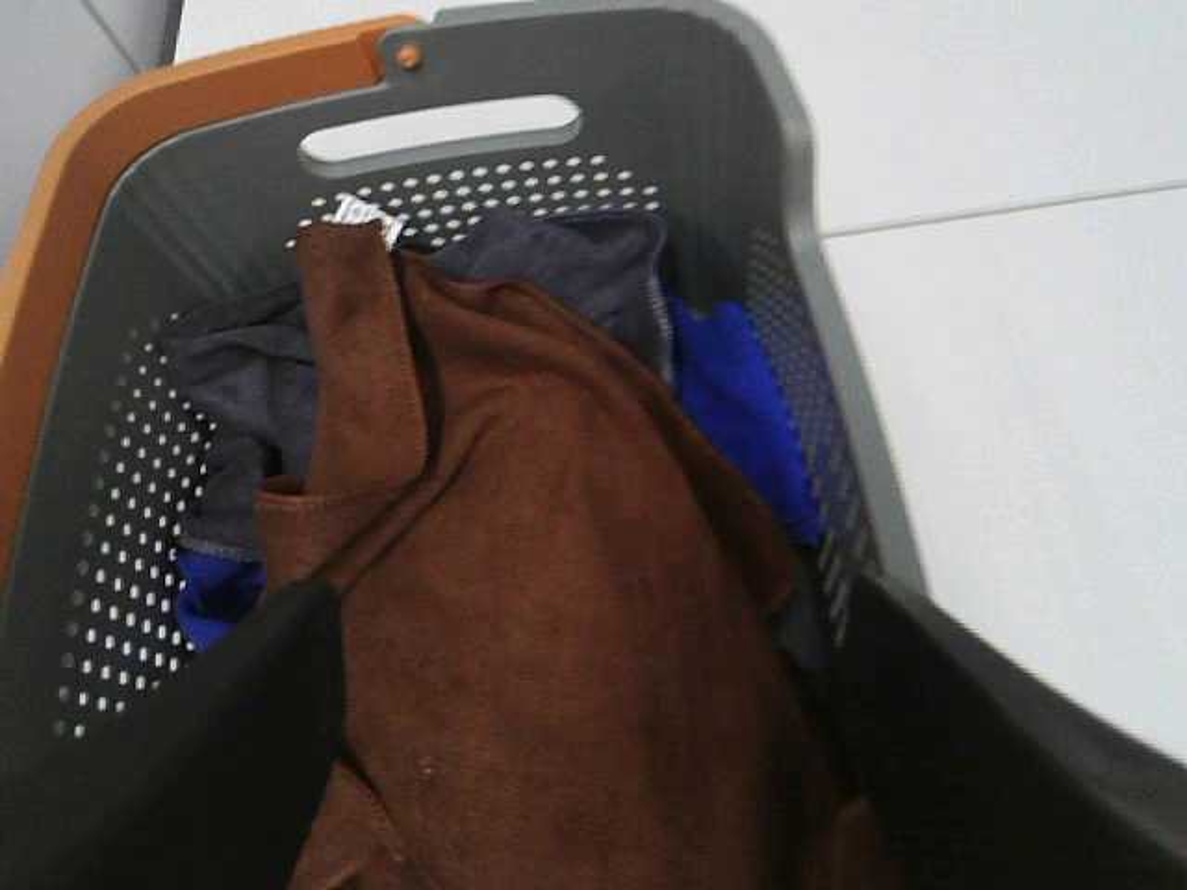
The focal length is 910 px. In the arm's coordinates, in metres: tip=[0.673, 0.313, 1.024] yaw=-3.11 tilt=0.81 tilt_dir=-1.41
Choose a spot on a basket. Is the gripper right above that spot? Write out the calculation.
Basket: pixel (742, 167)
Spot straight below the gripper: (654, 762)
Error right in the image ≈ 0.041 m
Error up in the image ≈ 0.207 m
Image right, in the arm's axes = (cos(yaw), sin(yaw)) = (cos(-3.11), sin(-3.11)) = (-1.000, -0.032)
Image up, in the arm's axes = (-sin(yaw), cos(yaw)) = (0.032, -1.000)
Move = error right × image right + error up × image up = 0.041 × (-1.000, -0.032) + 0.207 × (0.032, -1.000) = (-0.034, -0.208) m
New position = tip + move = (0.673, 0.313) + (-0.034, -0.208) = (0.639, 0.105) m
Distance to move = √((-0.034)² + (-0.208)²) = 0.211 m
Lined up (within 0.02 m)? 0.211 ≥ 0.02, so no
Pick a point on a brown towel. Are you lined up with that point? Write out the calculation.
Brown towel: pixel (540, 614)
Spot straight below the gripper: (654, 762)
Error right in the image ≈ -0.039 m
Error up in the image ≈ 0.049 m
Image right, in the arm's axes = (cos(yaw), sin(yaw)) = (cos(-3.11), sin(-3.11)) = (-1.000, -0.032)
Image up, in the arm's axes = (-sin(yaw), cos(yaw)) = (0.032, -1.000)
Move = error right × image right + error up × image up = -0.039 × (-1.000, -0.032) + 0.049 × (0.032, -1.000) = (0.041, -0.048) m
New position = tip + move = (0.673, 0.313) + (0.041, -0.048) = (0.714, 0.265) m
Distance to move = √(0.041² + (-0.048)²) = 0.063 m
Lined up (within 0.02 m)? 0.063 ≥ 0.02, so no
